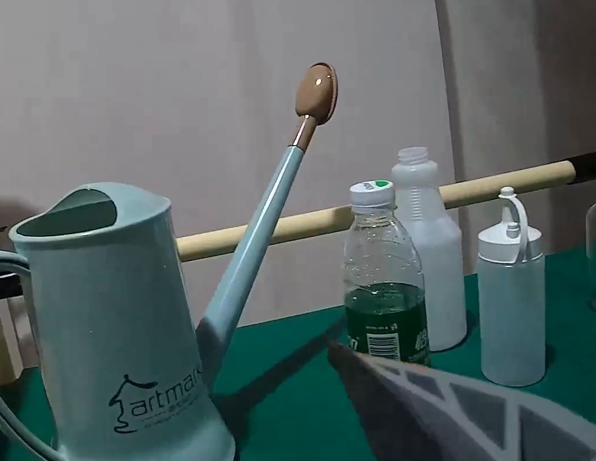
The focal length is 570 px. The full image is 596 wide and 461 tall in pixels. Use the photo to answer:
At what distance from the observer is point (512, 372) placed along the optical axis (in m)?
0.490

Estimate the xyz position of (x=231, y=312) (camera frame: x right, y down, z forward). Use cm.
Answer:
(-5.0, 6.7, 46.1)

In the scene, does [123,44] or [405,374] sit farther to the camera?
[123,44]

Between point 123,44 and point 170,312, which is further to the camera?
point 123,44

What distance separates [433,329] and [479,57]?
4.963 ft

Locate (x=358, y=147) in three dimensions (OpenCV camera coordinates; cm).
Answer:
(17.0, -21.9, 155.8)

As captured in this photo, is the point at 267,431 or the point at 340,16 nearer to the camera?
the point at 267,431

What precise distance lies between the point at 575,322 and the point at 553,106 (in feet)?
5.179

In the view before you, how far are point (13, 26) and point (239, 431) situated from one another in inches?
53.73

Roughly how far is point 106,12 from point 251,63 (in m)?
0.427

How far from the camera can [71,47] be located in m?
1.436

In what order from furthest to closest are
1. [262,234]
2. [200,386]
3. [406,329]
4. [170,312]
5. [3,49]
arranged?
1. [3,49]
2. [262,234]
3. [406,329]
4. [200,386]
5. [170,312]

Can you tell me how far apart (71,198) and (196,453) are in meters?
0.198

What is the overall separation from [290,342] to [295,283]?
1050 mm

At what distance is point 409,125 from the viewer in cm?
158.9

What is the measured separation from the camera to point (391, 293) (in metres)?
0.433

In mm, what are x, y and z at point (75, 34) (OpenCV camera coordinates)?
(-590, -542, 1433)

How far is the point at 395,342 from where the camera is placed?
0.436 m

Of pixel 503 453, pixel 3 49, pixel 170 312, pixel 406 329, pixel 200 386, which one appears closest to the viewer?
pixel 503 453

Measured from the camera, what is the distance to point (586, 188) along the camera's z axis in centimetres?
206.3

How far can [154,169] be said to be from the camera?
61.92 inches

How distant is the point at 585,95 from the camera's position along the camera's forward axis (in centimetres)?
199.8

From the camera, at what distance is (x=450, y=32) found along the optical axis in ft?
5.908
